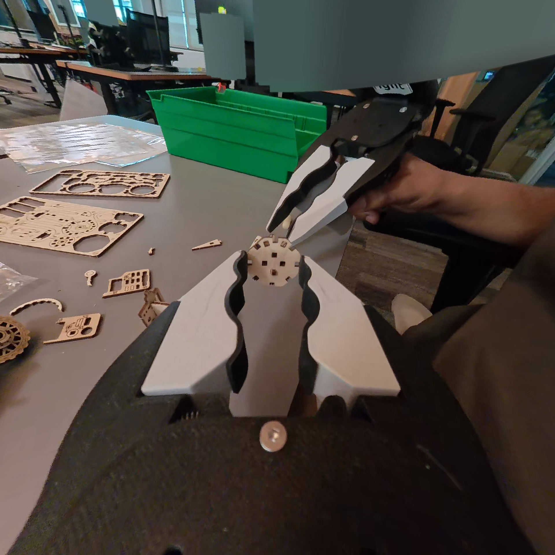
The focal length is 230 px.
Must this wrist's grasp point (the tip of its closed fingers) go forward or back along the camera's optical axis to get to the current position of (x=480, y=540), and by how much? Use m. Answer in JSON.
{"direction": "back", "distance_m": 0.115}

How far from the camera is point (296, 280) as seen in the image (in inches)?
9.68

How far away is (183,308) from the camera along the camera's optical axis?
9.0 cm

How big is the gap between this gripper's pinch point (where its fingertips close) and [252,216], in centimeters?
19.8

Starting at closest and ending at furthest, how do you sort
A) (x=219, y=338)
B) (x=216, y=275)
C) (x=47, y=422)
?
(x=219, y=338), (x=216, y=275), (x=47, y=422)

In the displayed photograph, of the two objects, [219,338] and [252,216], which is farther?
[252,216]

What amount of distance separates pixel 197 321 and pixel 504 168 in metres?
4.56

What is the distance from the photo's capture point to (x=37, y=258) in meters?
0.23

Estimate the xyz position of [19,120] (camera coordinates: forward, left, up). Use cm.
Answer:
(288.2, 319.7, 193.8)

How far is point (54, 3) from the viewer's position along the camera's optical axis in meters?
2.62

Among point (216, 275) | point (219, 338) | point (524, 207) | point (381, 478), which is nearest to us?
point (381, 478)

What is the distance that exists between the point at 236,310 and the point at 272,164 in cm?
38.3

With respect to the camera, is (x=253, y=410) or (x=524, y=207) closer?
(x=253, y=410)

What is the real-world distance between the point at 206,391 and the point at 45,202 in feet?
1.28

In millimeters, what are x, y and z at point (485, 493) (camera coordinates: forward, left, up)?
(45, -40, -42)

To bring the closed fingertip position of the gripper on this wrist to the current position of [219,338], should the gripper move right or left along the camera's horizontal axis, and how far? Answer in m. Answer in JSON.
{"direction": "left", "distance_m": 0.019}

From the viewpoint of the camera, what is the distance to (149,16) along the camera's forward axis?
2238mm

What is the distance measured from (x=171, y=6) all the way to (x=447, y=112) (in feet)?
21.34

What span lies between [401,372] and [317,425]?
1.25 inches

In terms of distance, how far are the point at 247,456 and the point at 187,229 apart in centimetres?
28.7

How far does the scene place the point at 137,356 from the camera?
2.83 inches

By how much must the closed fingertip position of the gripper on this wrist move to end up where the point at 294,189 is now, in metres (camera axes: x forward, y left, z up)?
(0.075, -0.017, 0.072)

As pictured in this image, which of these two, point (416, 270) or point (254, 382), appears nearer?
point (254, 382)

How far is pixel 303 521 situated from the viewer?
0.129ft

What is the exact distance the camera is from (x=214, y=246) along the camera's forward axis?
0.27 meters

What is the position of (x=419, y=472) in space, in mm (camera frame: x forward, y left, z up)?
(45, -28, -38)

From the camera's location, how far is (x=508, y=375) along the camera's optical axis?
0.14 m
